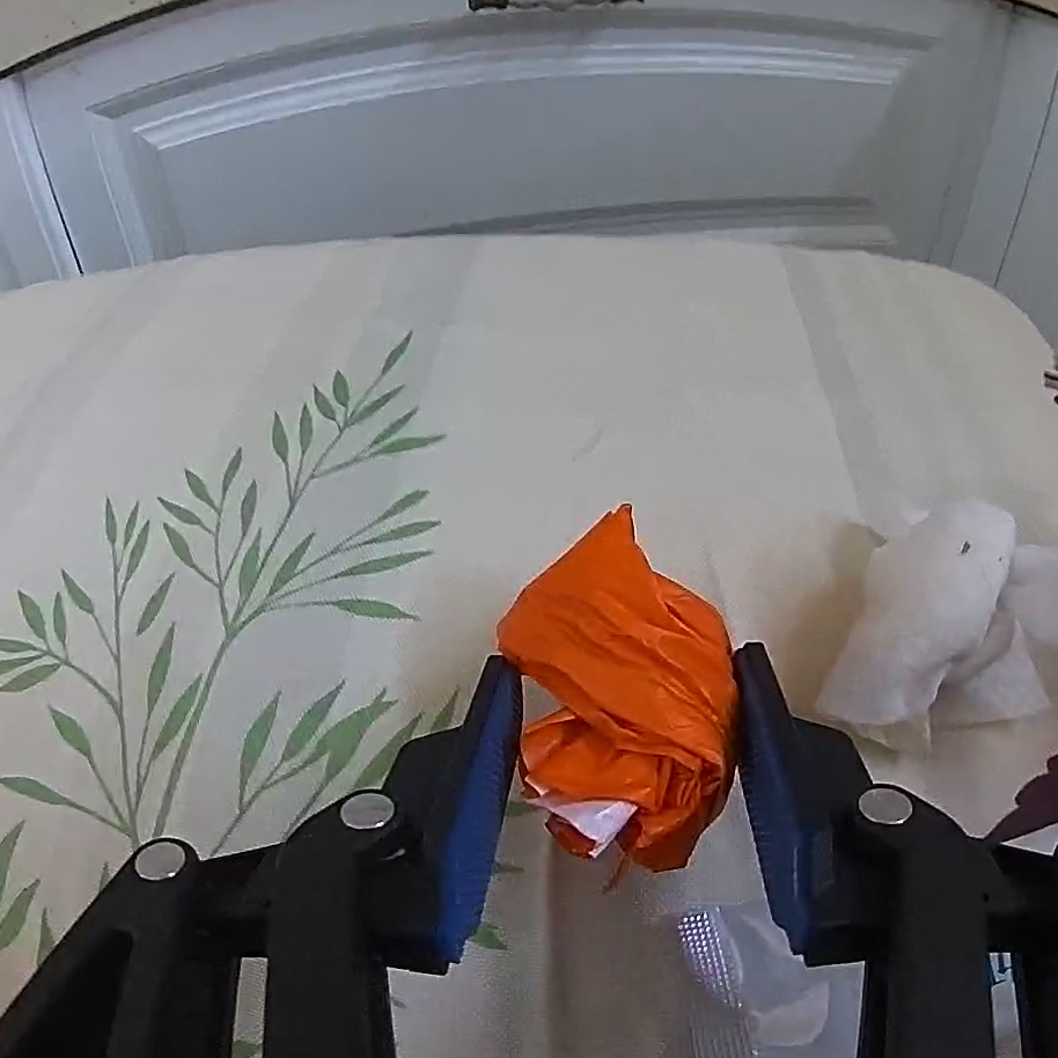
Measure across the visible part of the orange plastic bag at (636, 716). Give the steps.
Actual size ≈ 4.8 cm
Edges: (528, 585), (717, 814)
Size in the image = sqrt((717 - 528)^2 + (814 - 585)^2) = 297 px
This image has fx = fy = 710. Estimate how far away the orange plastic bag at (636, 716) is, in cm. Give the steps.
Depth = focal length * actual size / size in the image = 710 * 4.8 / 297 = 11.5 cm
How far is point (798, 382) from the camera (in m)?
0.217
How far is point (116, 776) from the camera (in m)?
0.118
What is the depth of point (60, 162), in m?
0.352
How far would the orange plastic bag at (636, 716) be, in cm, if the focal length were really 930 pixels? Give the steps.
Depth = focal length * actual size / size in the image = 930 * 4.8 / 297 = 15.0 cm
